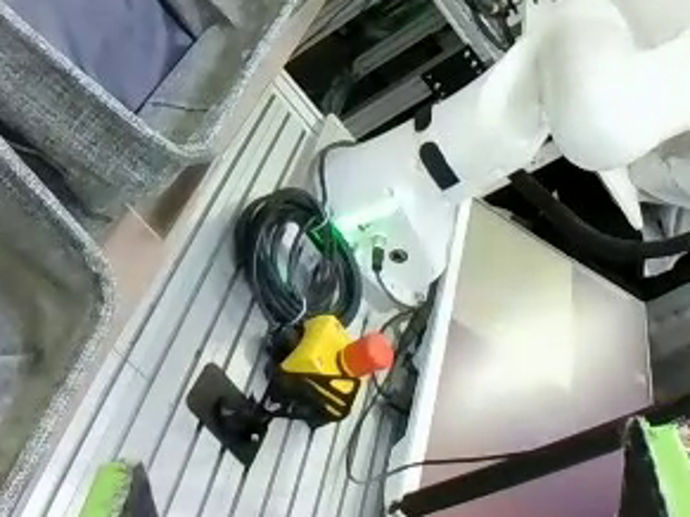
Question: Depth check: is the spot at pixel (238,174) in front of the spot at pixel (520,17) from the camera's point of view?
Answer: yes

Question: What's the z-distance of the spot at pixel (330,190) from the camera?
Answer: 99.7 cm

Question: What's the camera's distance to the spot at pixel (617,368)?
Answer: 118.0 cm

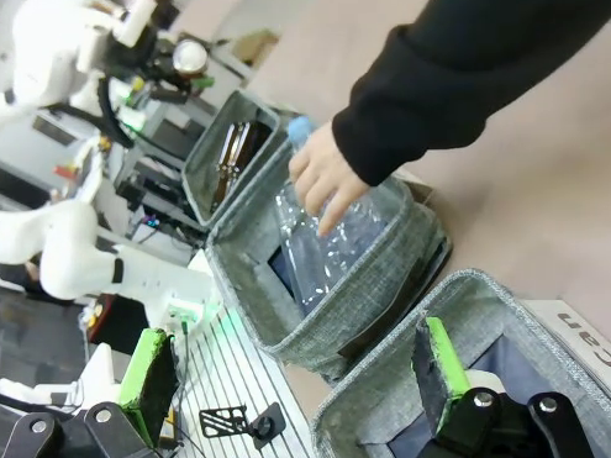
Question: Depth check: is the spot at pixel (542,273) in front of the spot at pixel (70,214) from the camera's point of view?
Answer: yes

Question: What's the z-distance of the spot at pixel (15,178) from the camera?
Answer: 515.9 cm

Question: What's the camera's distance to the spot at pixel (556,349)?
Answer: 27.1 cm

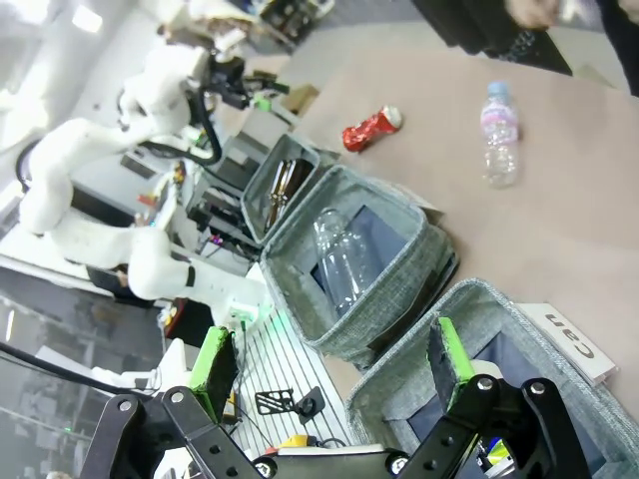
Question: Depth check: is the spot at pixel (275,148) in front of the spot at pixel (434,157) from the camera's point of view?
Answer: no

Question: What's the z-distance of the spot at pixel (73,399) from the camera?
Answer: 319.5 cm

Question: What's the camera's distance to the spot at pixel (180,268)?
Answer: 92.5 cm

